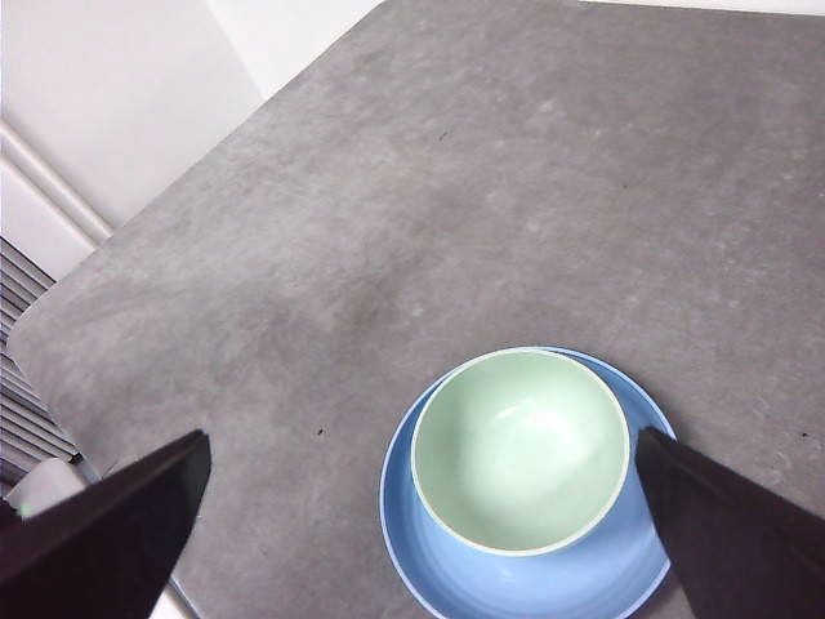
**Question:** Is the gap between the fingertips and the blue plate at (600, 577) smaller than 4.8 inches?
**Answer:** nope

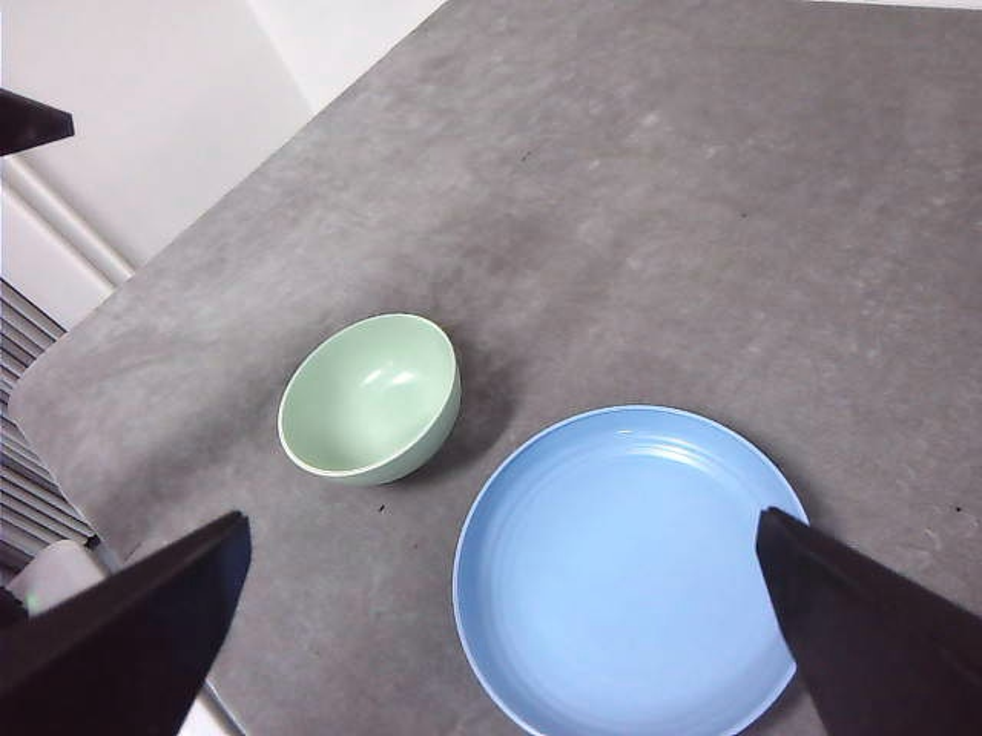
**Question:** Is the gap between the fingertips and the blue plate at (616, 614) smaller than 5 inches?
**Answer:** nope

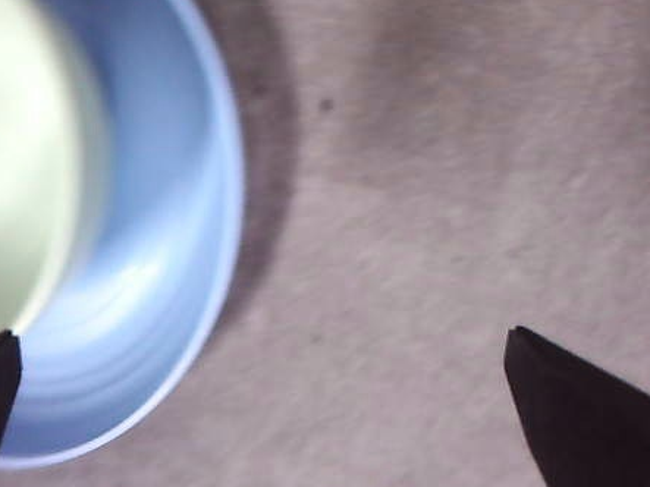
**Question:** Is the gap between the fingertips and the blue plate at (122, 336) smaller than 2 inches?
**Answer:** nope

